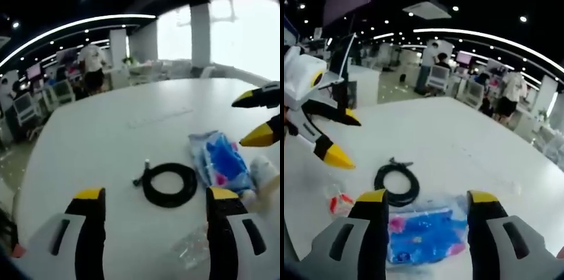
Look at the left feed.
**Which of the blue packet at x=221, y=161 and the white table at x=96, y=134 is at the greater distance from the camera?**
The white table

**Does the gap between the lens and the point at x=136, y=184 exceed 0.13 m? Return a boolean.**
True

